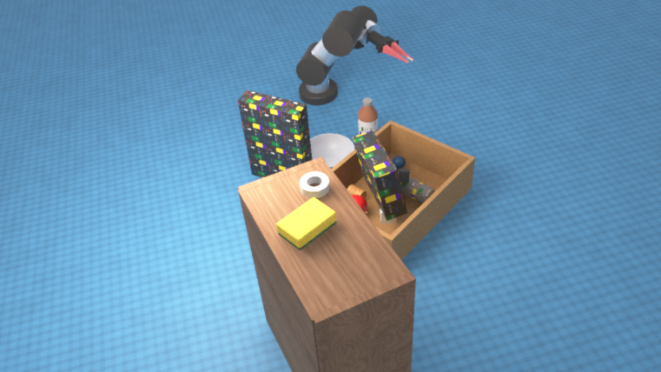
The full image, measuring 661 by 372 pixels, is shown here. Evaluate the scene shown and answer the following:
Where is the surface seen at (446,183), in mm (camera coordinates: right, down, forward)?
(316, -6, 1715)

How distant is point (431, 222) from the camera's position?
5.683 ft

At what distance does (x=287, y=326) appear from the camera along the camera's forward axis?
127.1 cm

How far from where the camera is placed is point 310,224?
1.134 meters

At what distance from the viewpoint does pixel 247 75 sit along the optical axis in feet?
7.877

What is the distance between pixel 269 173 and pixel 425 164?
481 millimetres

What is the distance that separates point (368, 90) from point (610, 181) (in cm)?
86.8

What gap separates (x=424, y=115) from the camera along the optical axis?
2.146 metres

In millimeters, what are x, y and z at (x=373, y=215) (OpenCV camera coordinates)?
(123, 84, 1807)

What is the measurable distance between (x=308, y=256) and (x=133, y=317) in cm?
70.1

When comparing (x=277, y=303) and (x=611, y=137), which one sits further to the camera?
(x=611, y=137)

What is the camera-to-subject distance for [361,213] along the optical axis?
1188 mm

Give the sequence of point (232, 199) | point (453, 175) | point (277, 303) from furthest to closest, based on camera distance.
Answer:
point (232, 199) → point (453, 175) → point (277, 303)

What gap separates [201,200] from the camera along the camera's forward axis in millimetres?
1899

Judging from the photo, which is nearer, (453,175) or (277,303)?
(277,303)

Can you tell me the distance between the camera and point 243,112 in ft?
5.900

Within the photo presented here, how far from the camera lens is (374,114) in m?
1.976

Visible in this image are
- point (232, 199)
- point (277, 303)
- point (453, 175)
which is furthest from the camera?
point (232, 199)

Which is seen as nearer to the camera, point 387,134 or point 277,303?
point 277,303

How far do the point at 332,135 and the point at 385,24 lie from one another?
0.820 m

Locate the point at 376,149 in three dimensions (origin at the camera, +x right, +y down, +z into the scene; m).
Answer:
(0.127, -0.102, 1.717)

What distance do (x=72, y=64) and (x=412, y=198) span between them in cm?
157.5

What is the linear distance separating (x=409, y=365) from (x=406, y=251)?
470 millimetres
